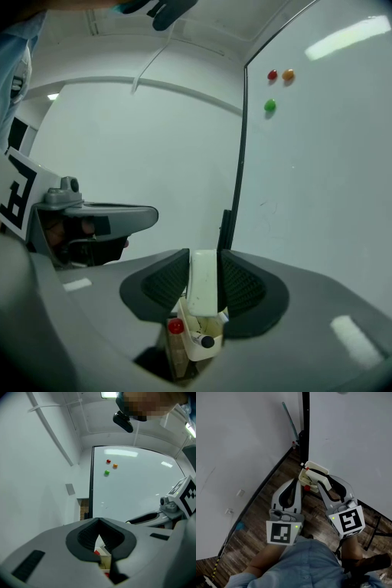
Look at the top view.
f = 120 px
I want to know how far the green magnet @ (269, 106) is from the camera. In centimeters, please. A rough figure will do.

16cm

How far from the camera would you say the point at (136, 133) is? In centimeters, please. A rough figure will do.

77cm

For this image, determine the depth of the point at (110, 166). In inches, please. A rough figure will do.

29in

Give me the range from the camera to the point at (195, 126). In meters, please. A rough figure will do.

0.87m

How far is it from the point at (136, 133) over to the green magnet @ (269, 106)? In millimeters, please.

893mm

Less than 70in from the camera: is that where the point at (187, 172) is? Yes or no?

yes

